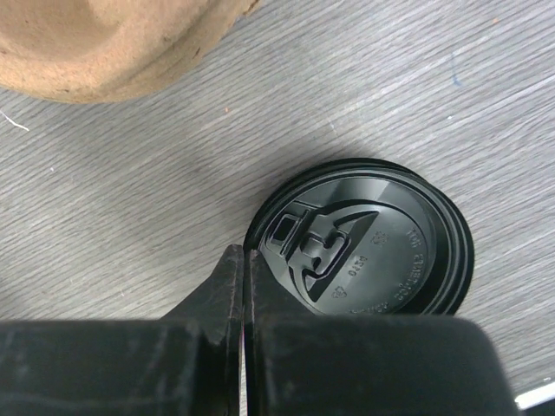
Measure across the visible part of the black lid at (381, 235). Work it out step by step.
True size ≈ 9.4 cm
Endpoints: (246, 237), (470, 235)
Size in pixels = √((470 - 246)² + (237 - 235)²) = 224 px
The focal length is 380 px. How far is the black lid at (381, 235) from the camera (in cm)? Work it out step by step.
Depth = focal length · true size / size in pixels = 380 · 9.4 / 224 = 15.9 cm
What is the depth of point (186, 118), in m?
0.161
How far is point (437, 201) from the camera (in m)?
0.151
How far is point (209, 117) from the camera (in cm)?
16.1
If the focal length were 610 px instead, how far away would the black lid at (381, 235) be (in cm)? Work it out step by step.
Depth = focal length · true size / size in pixels = 610 · 9.4 / 224 = 25.6 cm
